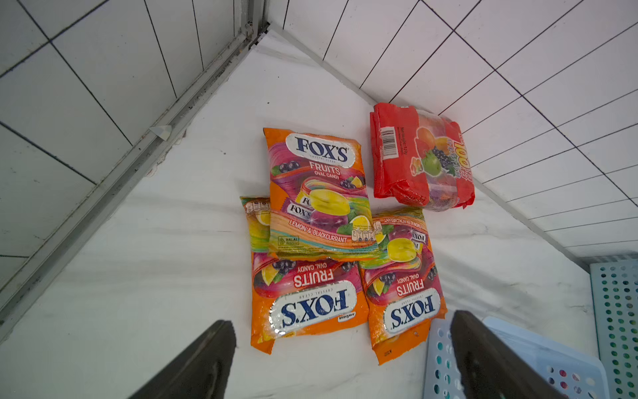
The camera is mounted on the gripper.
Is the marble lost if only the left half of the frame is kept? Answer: no
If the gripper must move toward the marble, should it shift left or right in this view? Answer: left
